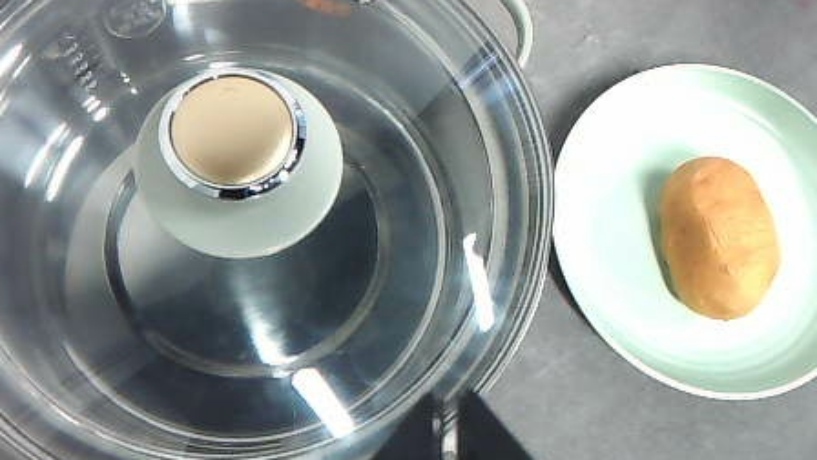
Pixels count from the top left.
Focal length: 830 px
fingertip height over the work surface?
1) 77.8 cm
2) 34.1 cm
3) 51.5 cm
2)
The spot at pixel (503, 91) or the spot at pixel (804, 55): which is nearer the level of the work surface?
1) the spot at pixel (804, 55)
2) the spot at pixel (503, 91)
1)
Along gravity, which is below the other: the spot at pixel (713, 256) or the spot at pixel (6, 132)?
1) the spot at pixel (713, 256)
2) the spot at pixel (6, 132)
1)
